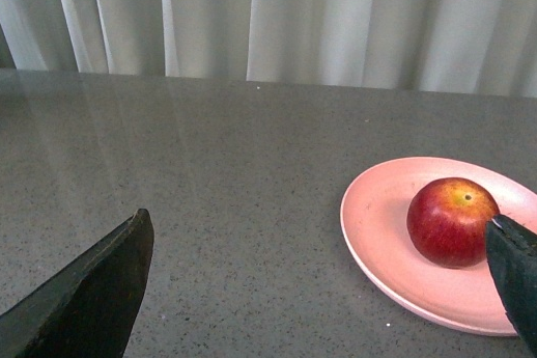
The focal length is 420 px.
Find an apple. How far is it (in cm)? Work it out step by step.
Pixel: (449, 212)
Edges: (437, 264), (463, 179)
Apparent size = √((463 − 437)² + (264 − 179)²) = 89 px
Physical size ≈ 8.0 cm
Distance from the camera = focal length × physical size / apparent size = 420 × 8.0 / 89 = 37.8 cm
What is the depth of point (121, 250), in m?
0.083
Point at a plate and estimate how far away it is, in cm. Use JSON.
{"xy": [437, 300], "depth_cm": 35.5}
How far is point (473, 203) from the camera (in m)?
0.355
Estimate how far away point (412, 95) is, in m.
0.704
